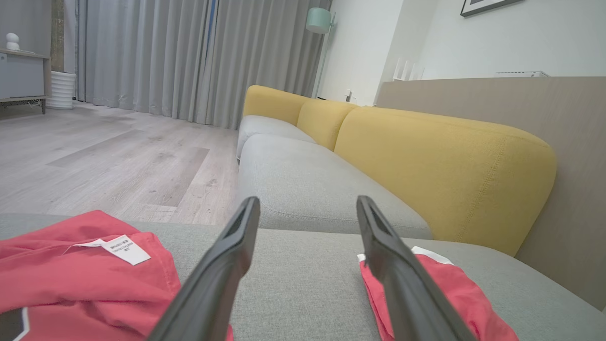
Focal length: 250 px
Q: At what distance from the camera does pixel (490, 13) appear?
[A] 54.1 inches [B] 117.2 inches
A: A
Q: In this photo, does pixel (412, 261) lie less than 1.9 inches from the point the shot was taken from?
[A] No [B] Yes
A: A
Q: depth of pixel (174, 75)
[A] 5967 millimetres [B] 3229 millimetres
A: B
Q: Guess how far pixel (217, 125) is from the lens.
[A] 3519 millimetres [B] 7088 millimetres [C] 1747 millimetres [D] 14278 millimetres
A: A
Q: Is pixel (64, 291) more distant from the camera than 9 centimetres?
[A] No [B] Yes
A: B
